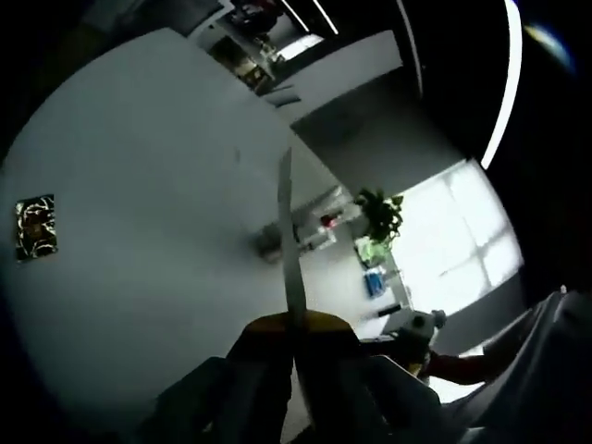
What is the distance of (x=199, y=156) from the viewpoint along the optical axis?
31.1 cm

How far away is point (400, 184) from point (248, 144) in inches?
100.17

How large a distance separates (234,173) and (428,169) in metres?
2.83

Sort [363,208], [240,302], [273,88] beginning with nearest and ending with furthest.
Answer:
[240,302] < [363,208] < [273,88]

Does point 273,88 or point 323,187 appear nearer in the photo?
point 323,187

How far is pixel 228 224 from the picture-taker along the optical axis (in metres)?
0.31

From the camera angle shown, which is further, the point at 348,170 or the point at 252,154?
the point at 348,170

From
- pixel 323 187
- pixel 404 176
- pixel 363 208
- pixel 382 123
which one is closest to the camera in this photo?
pixel 323 187

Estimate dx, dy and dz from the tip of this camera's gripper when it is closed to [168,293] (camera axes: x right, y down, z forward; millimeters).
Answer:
(-143, 29, 49)

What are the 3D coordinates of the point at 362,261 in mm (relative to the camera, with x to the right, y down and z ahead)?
(356, 224, 1065)

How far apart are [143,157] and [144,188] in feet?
0.17

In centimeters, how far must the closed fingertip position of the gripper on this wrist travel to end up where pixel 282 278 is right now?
25.7

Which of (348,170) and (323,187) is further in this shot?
(348,170)

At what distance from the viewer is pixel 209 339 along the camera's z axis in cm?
18.6

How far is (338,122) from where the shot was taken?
122.92 inches

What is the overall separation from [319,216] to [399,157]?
9.230 feet

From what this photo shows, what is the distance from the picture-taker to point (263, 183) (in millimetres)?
475

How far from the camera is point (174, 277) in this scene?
18.8 centimetres

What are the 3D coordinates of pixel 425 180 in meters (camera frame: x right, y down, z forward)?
(1.770, -0.576, 2.300)

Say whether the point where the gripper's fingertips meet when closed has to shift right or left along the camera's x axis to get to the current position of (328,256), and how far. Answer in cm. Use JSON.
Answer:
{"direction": "right", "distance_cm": 10.0}

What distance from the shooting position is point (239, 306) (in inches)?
9.89

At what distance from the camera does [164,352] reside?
0.427ft

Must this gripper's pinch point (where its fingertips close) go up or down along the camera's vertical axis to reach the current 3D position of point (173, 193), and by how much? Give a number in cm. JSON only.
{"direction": "up", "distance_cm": 9.0}

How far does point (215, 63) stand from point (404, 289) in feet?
9.12

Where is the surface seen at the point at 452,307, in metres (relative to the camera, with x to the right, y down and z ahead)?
(1.942, 1.084, 1.743)

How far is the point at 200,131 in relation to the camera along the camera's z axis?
0.34 m

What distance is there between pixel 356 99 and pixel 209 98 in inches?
138.45
